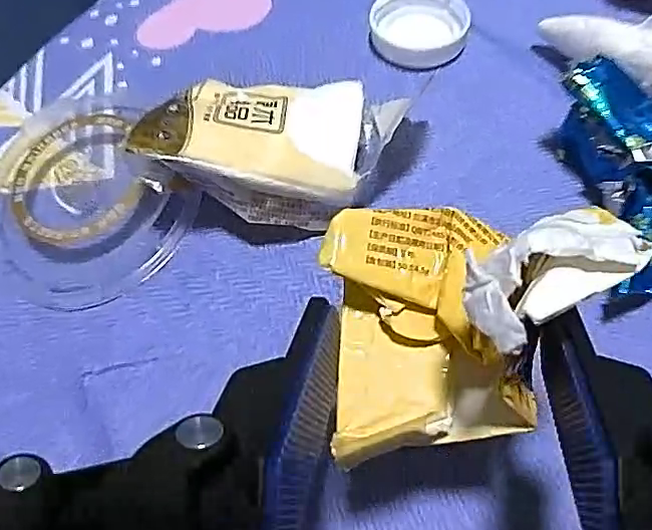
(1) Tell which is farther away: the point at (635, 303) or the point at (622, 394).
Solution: point at (635, 303)
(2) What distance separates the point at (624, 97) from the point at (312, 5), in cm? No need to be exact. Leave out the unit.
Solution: 14
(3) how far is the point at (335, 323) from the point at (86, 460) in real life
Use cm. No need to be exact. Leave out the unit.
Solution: 10
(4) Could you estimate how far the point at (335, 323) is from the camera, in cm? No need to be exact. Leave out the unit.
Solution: 11
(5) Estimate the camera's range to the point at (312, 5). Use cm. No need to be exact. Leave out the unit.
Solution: 26
